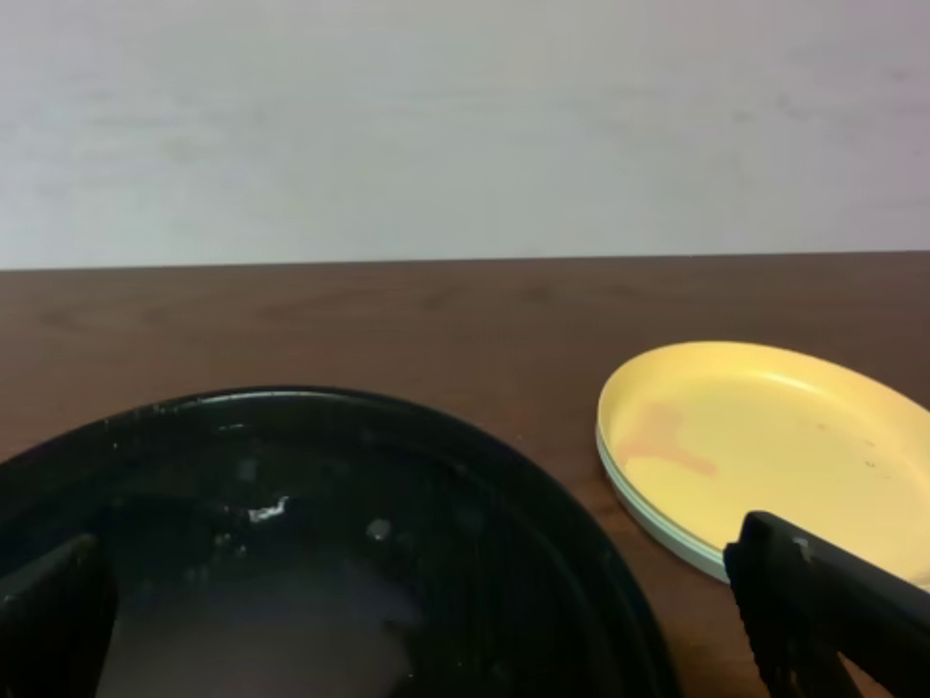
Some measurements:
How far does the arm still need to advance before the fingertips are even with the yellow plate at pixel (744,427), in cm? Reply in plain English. About 24.2 centimetres, forward only.
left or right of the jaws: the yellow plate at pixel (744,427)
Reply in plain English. The yellow plate at pixel (744,427)? right.
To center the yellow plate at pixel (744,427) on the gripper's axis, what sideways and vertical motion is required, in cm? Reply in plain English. The gripper should go 19.7 centimetres right and 12.3 centimetres down.
